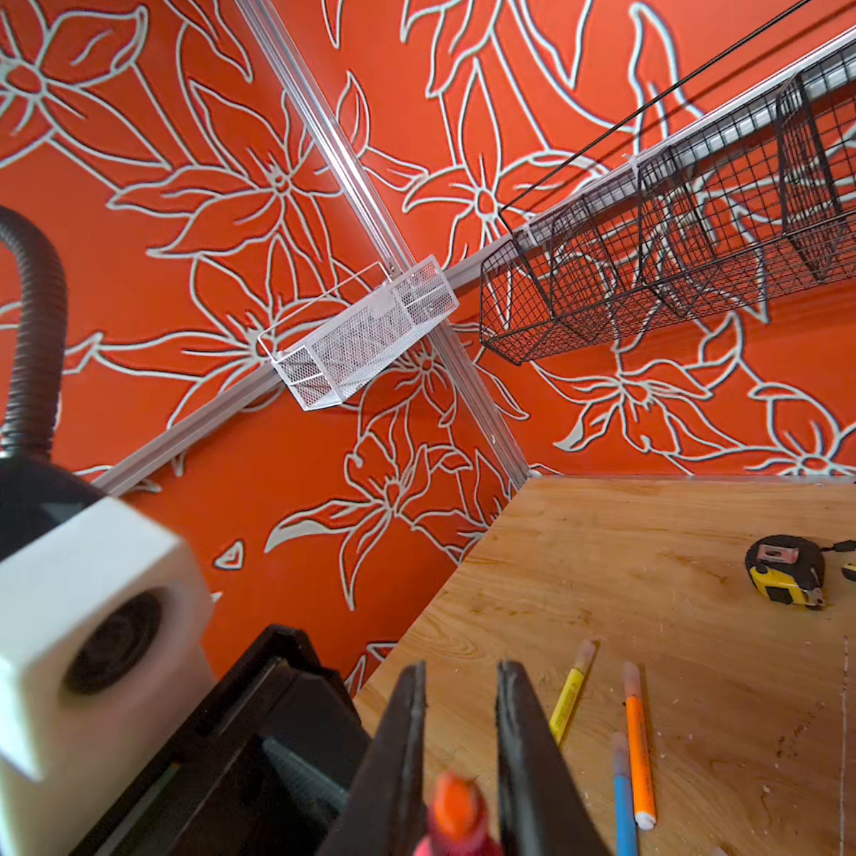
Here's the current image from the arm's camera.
please estimate depth for the orange marker pen @ column 637, row 742
I need it in centimetres. A rough figure will do. Say it as you would aloud.
forty-two centimetres

Figure out whether the orange marker pen @ column 637, row 742 lies left or right of the hand.
right

Relative to the claw's center line in the wrist camera, how far up or down is the orange marker pen @ column 637, row 742 in centimetres? A rough figure will do. Say it as you would aloud.
down: thirty-five centimetres

